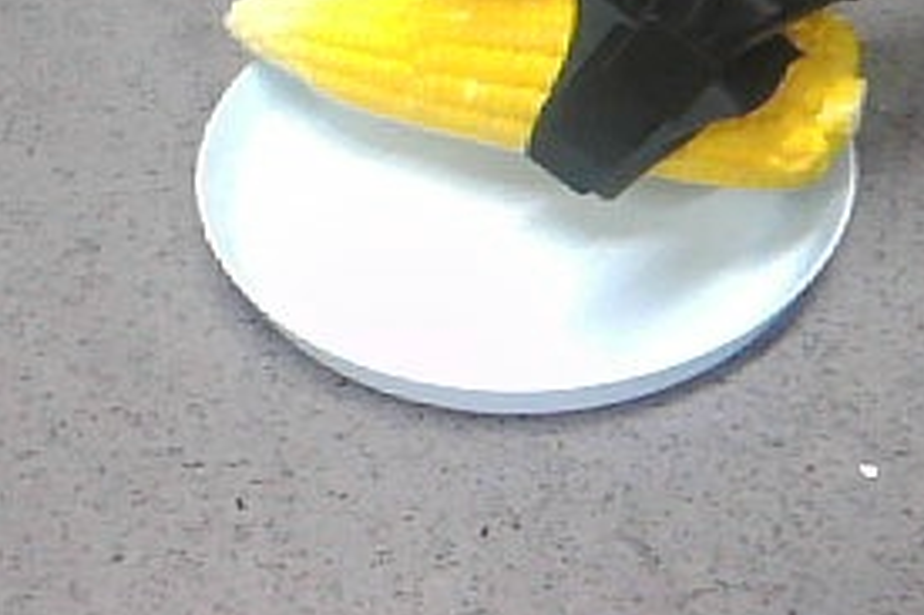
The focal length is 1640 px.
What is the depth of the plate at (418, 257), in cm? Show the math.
Real size ≈ 16.0 cm
Edge pixels: (204, 215), (796, 299)
Apparent size = sqrt((796 - 204)^2 + (299 - 215)^2) = 598 px
Distance from the camera = focal length * real size / apparent size = 1640 * 16.0 / 598 = 43.9 cm
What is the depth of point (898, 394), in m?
0.42
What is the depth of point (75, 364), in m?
0.44
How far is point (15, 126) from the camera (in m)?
0.52
